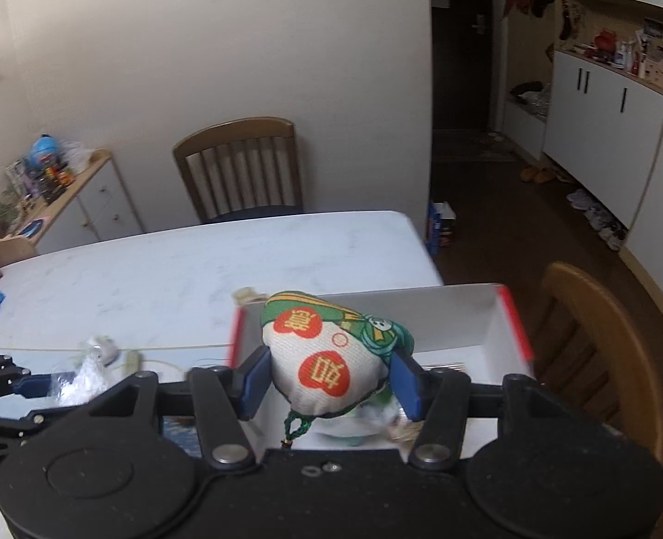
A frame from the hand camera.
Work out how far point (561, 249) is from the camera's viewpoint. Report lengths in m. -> 1.602 metres.
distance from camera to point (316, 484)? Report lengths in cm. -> The camera is 4.9 centimetres from point (316, 484).
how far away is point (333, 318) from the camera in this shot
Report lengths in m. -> It's about 0.136 metres away.
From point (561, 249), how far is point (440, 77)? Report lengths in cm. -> Somewhere around 174.2 centimetres.
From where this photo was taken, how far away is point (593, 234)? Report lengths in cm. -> Approximately 165.4 centimetres.
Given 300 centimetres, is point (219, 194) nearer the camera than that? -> yes
